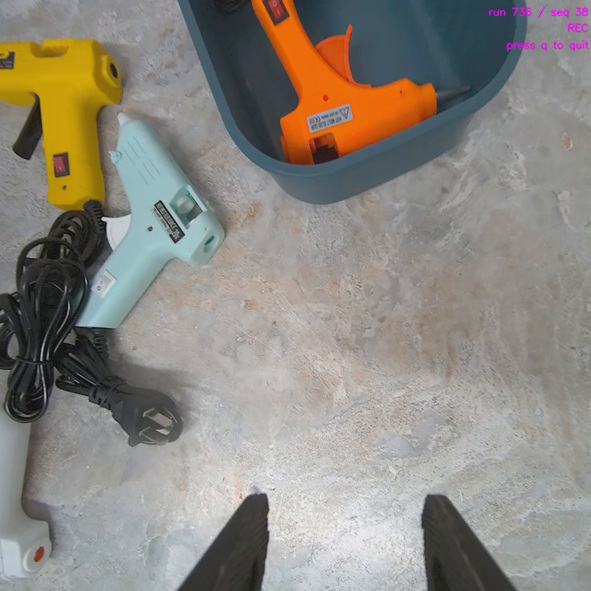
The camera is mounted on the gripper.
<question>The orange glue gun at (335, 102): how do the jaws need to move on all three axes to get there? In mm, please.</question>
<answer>8 millimeters left, 106 millimeters up, 188 millimeters forward.</answer>
